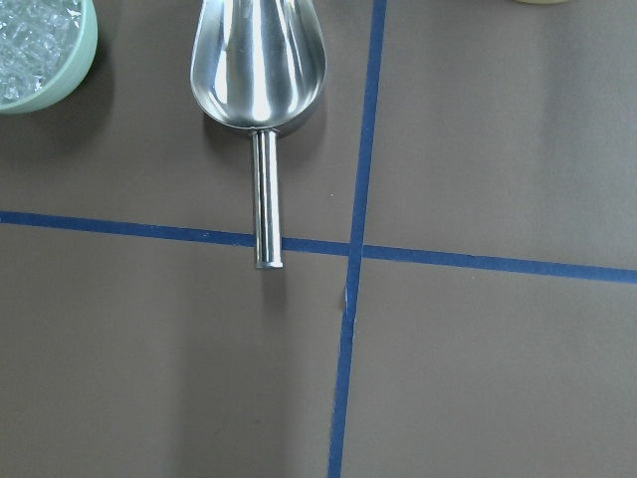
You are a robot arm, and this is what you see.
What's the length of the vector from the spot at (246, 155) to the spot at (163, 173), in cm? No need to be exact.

The spot at (246, 155) and the spot at (163, 173) sit about 7 cm from each other.

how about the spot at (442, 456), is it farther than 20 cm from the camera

Yes.

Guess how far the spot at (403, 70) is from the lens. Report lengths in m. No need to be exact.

Looking through the camera, the spot at (403, 70) is about 0.36 m away.

